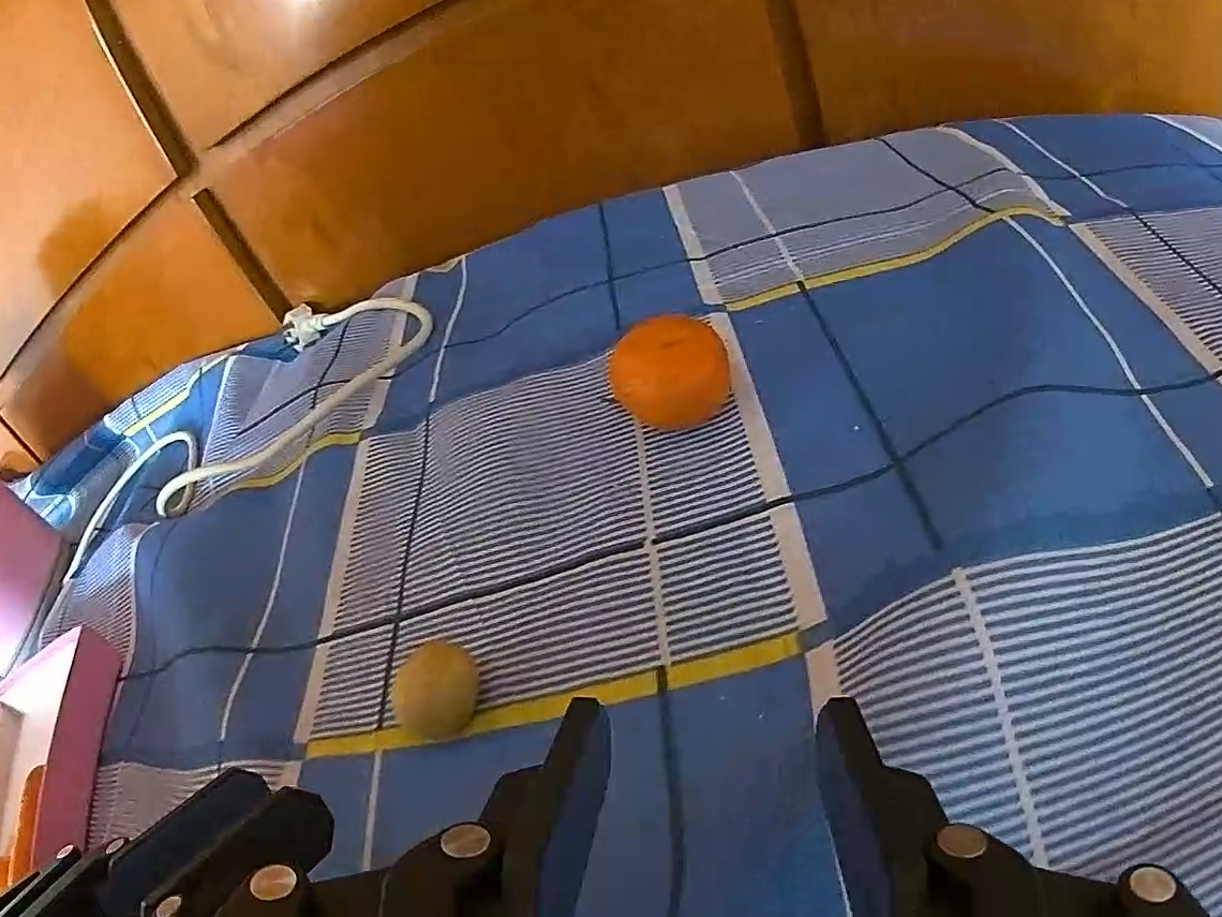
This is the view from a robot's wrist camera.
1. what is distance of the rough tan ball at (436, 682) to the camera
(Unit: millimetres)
Approx. 166 mm
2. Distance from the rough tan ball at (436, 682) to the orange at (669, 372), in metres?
Approx. 0.118 m
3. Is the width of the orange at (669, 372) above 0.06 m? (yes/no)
No
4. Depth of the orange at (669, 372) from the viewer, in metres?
Approx. 0.207 m
